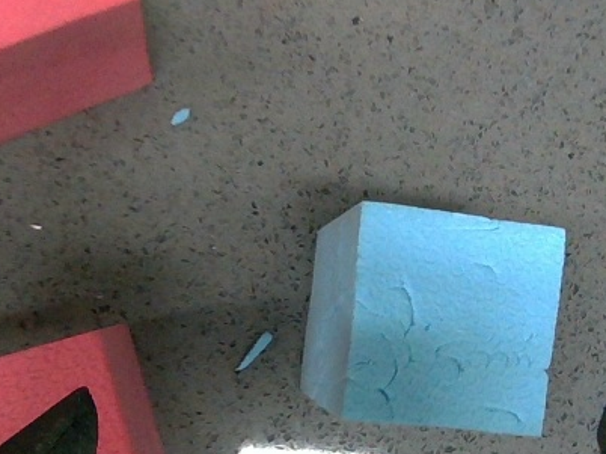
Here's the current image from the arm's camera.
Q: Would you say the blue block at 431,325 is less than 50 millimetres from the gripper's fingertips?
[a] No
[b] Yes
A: [a]
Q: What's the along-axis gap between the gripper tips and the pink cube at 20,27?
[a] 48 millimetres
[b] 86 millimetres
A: [b]
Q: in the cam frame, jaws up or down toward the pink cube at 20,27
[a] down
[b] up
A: [b]
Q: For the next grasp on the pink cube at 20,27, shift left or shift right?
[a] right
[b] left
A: [b]
